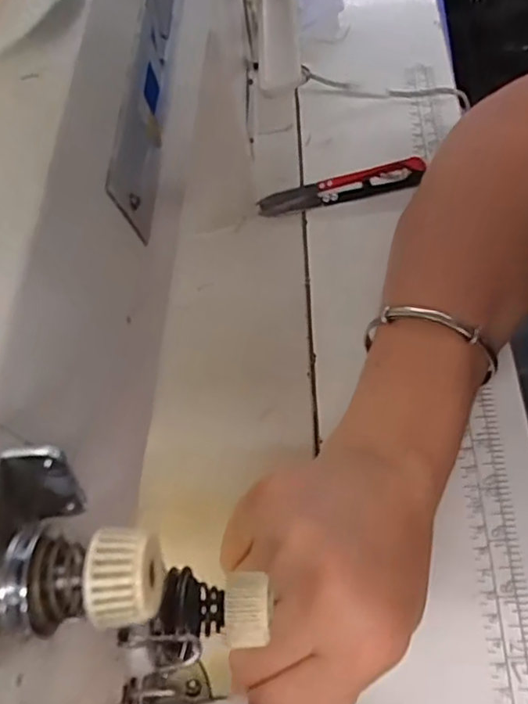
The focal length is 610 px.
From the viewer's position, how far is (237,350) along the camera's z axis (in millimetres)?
352

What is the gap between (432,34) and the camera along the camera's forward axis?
1.469 ft

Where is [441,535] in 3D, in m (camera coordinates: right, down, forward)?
(0.088, 0.091, 0.294)

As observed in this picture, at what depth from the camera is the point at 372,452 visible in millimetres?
254

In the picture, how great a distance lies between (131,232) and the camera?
6.33 inches

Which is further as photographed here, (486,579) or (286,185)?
(286,185)

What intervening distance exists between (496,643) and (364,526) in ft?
0.36

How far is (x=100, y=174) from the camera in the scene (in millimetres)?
149

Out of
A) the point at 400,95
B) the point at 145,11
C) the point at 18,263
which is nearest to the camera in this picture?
the point at 18,263

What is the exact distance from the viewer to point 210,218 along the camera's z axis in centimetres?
38.2

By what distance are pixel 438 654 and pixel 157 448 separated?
0.560 feet

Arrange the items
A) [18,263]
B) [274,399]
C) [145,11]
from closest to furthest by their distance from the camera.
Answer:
[18,263], [145,11], [274,399]

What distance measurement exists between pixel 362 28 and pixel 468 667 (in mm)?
432

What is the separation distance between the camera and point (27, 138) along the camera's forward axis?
13.3cm

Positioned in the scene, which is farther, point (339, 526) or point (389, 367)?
point (389, 367)

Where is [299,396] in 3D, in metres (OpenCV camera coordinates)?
(0.020, 0.025, 0.336)

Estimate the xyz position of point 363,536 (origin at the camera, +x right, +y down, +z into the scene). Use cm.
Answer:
(3.6, 6.7, 21.7)

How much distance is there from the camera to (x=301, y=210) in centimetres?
38.5

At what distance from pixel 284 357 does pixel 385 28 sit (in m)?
0.29

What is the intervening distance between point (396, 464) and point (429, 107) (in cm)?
27.8

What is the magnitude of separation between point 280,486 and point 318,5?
38.4 cm

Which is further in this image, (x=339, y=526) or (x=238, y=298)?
(x=238, y=298)

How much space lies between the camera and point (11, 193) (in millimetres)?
125
